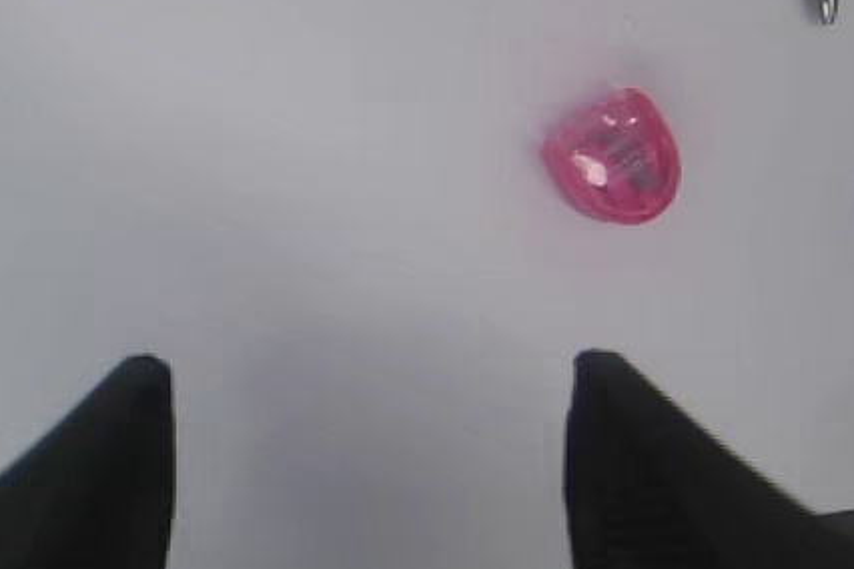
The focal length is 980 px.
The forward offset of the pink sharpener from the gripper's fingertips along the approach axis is 19 cm.
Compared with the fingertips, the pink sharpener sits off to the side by 8 cm to the right.
